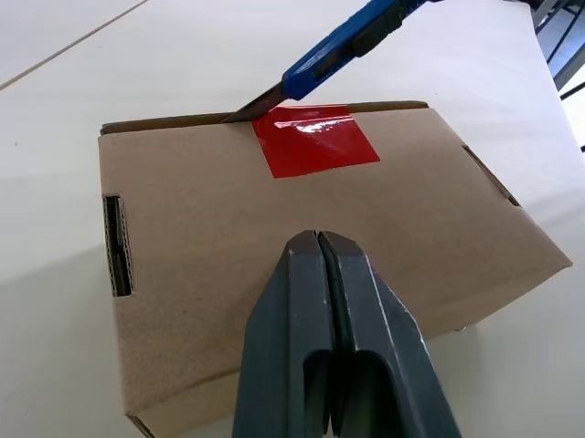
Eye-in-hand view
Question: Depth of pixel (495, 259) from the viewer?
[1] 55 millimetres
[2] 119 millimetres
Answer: 2

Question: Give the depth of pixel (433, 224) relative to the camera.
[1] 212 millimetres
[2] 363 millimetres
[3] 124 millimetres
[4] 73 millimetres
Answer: 3

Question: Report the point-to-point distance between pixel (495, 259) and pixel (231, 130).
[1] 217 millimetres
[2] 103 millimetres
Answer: 2

